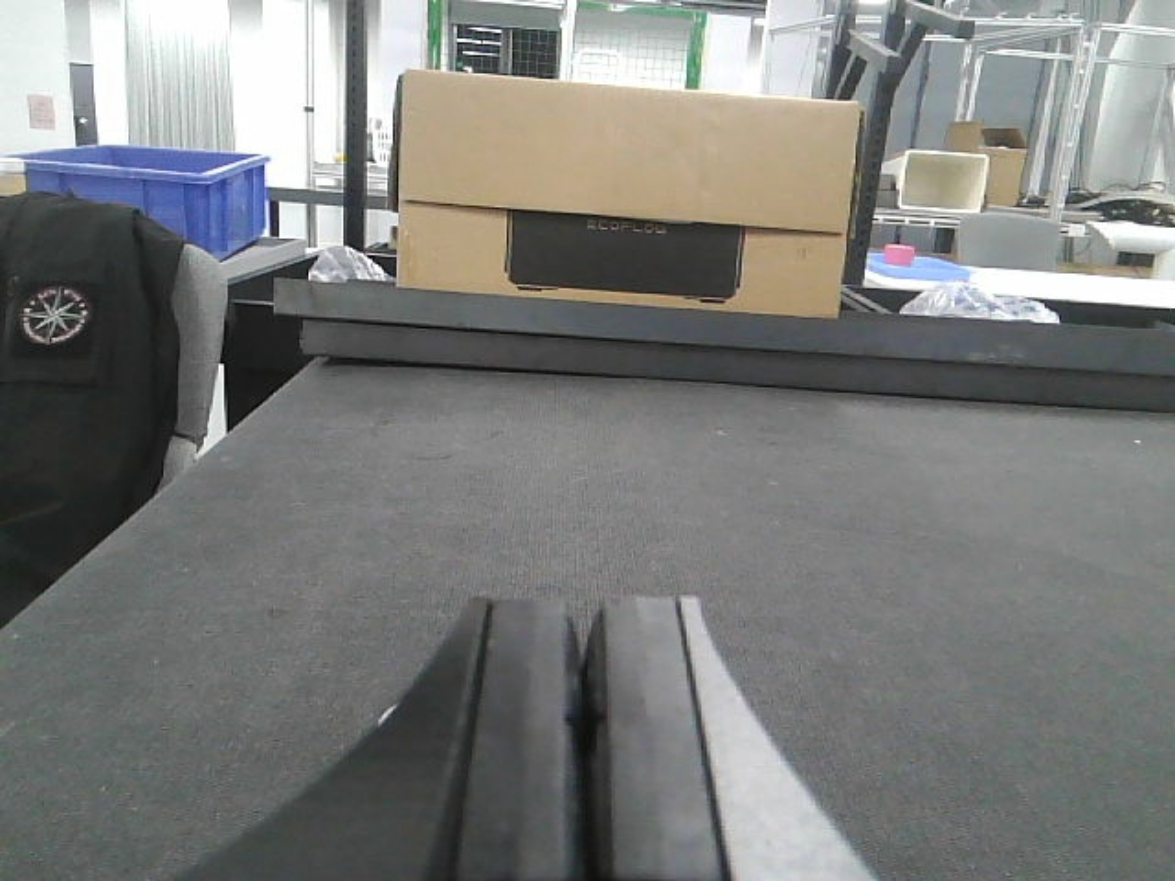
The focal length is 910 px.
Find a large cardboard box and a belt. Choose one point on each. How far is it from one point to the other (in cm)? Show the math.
Large cardboard box: at (625, 184), depth ≈ 91.8 cm
Belt: at (735, 478), depth ≈ 67.7 cm
Difference in the image plane ≈ 28.4 cm
Depth difference = 91.8 − 67.7 = 24.1 cm
Distance = √(difference in the image plane² + depth difference²) = √(28.4² + 24.1²) = 37.2 cm
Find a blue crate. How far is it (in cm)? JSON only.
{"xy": [149, 184], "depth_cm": 152.4}
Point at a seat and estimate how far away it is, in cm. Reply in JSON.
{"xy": [195, 345], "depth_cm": 112.7}
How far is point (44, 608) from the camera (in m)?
0.450
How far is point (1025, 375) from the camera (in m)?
0.949
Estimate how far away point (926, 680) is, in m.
0.427
